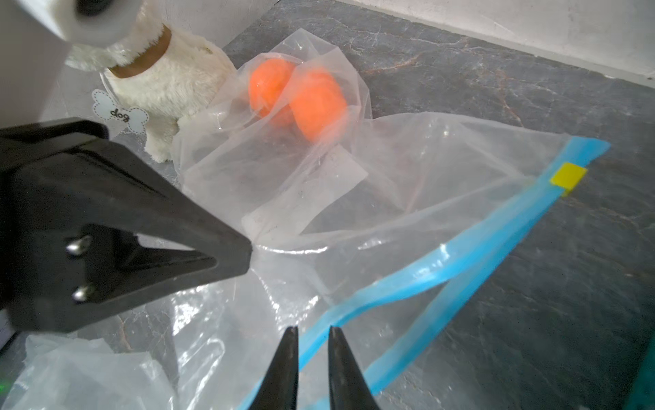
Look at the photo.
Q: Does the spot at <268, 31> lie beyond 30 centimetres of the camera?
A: Yes.
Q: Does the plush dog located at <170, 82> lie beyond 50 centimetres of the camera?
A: No.
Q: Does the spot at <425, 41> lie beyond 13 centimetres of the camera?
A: Yes.
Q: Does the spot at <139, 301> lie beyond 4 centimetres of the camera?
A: Yes.
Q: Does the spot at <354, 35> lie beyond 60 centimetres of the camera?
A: No.
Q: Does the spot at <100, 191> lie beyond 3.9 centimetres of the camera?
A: Yes.
